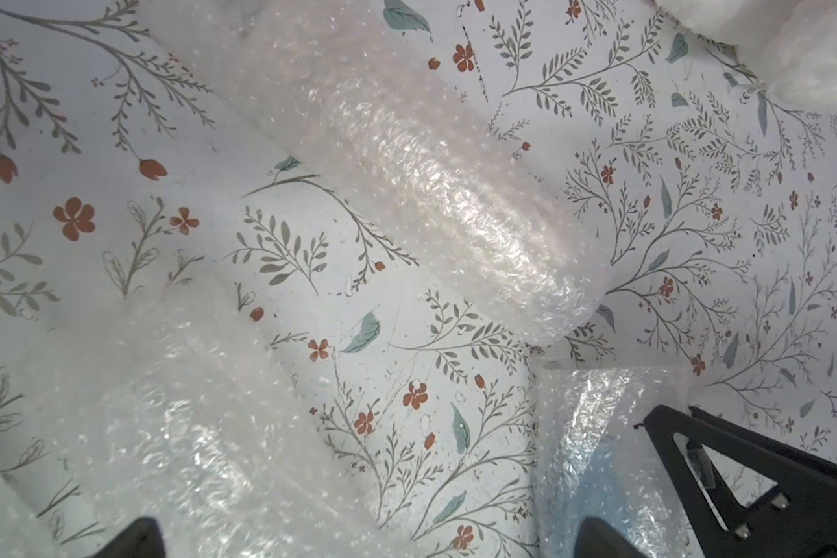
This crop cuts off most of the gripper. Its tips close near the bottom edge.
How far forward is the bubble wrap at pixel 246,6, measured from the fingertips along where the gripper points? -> 13.9 centimeters.
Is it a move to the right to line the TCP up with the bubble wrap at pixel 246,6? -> No.
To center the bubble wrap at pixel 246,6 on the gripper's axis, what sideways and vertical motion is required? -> Left by 5.0 centimeters / up by 10.5 centimeters.
